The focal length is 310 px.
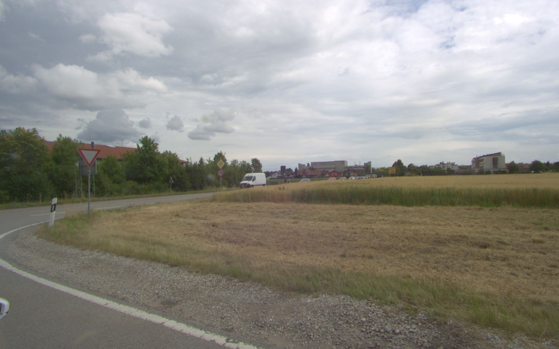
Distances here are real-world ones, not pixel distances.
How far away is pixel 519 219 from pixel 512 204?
455 cm

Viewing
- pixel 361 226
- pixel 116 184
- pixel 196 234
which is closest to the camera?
pixel 196 234

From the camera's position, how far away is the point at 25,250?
7042 mm

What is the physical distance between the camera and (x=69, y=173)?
34.0 m

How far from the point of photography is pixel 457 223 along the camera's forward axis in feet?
33.7

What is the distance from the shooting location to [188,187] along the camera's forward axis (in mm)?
50172

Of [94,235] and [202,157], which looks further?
[202,157]

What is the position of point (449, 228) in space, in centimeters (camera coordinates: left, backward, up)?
(-535, -967, -165)

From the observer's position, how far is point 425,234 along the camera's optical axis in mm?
8411

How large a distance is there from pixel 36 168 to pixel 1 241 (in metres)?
30.6

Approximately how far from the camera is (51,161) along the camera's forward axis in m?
36.3

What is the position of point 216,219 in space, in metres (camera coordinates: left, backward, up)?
(2.51, -12.24, -1.73)

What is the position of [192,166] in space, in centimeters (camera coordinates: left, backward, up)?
(1525, -5426, 131)

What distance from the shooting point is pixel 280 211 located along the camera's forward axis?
48.2ft

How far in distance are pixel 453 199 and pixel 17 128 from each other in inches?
1543

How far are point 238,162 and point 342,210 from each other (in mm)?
65513

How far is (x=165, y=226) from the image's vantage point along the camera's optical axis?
10578 millimetres

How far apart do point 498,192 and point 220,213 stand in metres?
13.8

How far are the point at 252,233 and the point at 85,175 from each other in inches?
1389

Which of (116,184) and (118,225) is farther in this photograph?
(116,184)

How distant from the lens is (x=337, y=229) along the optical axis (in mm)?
9872

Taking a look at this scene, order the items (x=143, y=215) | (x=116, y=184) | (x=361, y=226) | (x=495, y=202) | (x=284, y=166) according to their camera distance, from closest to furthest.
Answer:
1. (x=361, y=226)
2. (x=143, y=215)
3. (x=495, y=202)
4. (x=116, y=184)
5. (x=284, y=166)

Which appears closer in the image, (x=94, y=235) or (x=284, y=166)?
(x=94, y=235)
